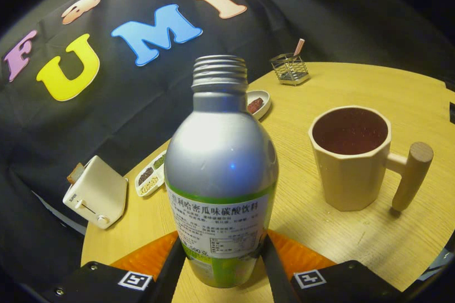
Grasp planning: width of the bottle at (221, 177)?
5.7cm
The orange coaster at (146, 257) or the table at (363, 243): which one is nearer the camera?
The orange coaster
Depth of the bottle at (221, 177) from the viewer?
7.6cm
